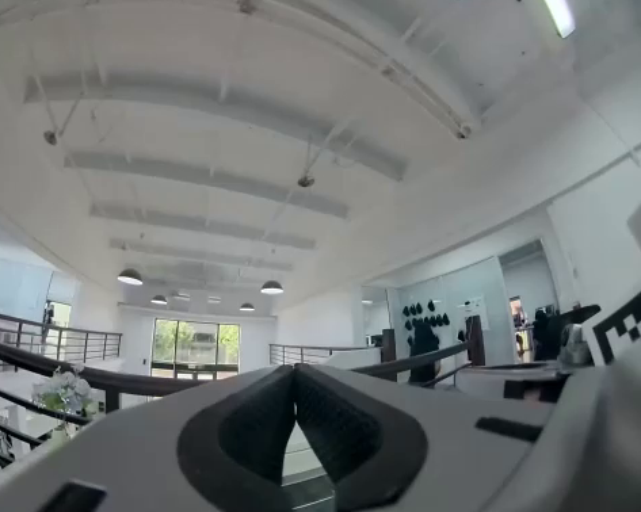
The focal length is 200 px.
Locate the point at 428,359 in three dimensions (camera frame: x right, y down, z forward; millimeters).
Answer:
(832, 765, 1378)

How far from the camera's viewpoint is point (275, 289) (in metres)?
4.325

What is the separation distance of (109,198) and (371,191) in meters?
5.294

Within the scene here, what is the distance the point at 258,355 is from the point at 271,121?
21.680ft

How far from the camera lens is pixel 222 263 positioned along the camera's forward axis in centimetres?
516.8

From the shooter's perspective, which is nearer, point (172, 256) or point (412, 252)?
point (412, 252)

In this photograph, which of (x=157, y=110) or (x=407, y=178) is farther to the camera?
(x=407, y=178)

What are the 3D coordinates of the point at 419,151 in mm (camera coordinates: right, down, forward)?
(1482, -1529, 2741)

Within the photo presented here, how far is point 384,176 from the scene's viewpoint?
310.7cm

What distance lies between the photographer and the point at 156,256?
457.3 centimetres

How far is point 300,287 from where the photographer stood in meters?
5.923

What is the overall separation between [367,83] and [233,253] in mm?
4899

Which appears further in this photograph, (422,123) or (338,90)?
(422,123)

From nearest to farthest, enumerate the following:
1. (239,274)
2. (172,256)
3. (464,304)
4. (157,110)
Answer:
(157,110), (464,304), (172,256), (239,274)

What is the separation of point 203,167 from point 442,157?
3602 millimetres

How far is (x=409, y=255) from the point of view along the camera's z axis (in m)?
2.957

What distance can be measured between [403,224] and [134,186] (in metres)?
4.736

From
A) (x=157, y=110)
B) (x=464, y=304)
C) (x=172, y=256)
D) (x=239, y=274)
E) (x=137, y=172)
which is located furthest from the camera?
(x=239, y=274)

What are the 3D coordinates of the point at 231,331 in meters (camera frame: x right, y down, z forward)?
(-2.889, 2.497, 6.034)

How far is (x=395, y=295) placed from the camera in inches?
195.39

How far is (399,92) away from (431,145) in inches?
39.63

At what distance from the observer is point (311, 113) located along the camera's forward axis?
2.188m

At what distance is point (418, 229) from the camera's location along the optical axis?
9.432 ft
